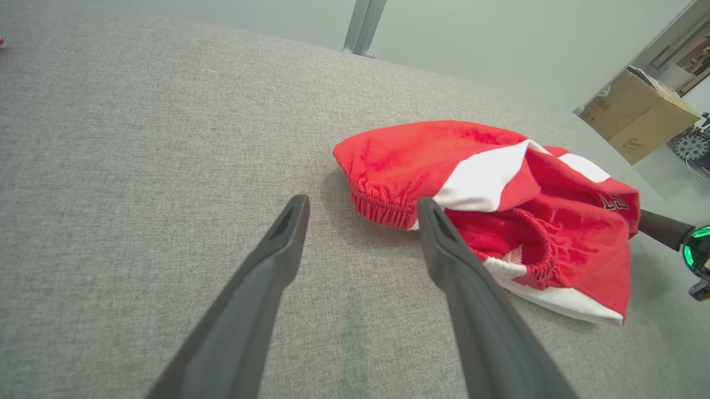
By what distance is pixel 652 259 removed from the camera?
277mm

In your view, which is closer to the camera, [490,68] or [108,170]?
[108,170]

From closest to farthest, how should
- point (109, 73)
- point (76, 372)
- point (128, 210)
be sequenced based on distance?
point (76, 372) → point (128, 210) → point (109, 73)

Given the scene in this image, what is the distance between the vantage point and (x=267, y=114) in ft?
0.673

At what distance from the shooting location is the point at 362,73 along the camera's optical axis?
30.1cm

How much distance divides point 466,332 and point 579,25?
3.189 ft

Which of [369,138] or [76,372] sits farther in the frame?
[369,138]

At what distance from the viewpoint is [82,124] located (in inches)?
5.93

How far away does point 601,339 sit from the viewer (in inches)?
7.48

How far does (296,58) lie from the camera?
275 mm

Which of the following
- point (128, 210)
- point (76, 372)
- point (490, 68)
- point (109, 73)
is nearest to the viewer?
point (76, 372)

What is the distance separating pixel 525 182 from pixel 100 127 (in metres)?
0.257

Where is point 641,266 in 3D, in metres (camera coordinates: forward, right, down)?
(0.262, 0.294, 0.078)

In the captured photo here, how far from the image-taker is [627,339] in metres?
0.200

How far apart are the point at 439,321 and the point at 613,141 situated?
120.4cm

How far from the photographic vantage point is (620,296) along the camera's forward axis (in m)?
0.168

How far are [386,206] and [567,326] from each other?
16.8 cm

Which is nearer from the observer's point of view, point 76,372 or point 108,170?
point 76,372

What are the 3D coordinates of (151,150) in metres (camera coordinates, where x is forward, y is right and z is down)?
(0.156, -0.120, -0.024)

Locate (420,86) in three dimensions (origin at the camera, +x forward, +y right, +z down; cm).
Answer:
(32.9, 8.0, -12.8)

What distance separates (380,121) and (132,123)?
18.4 cm

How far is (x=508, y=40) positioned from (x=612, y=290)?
2.444 feet

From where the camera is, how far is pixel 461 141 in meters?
0.184
